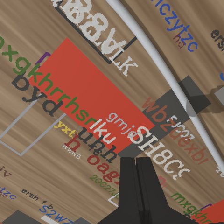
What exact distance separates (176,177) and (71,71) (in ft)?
0.44

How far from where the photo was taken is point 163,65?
13.4cm

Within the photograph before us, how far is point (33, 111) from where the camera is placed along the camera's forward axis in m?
0.15

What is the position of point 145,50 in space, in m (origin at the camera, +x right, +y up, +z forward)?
(0.022, 0.040, 0.135)

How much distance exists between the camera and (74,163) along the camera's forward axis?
18.0 cm

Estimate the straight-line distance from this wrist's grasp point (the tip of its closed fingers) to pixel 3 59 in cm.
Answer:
11.1

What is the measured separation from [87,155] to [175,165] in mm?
78

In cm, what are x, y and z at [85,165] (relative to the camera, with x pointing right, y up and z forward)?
(-2.4, -4.8, 18.1)

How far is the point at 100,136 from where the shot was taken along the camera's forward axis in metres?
0.17

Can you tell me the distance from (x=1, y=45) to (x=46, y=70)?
32mm

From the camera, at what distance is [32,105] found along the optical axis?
0.15 meters

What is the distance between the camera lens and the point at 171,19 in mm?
127

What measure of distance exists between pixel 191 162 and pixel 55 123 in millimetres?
122

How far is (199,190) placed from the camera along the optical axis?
0.20 m

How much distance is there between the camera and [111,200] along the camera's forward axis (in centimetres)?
20.3

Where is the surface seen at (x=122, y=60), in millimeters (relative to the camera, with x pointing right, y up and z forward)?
(7, 35, 138)

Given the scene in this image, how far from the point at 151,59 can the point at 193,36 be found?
0.03m

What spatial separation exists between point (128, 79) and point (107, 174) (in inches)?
3.61

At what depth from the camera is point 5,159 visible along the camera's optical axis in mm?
177
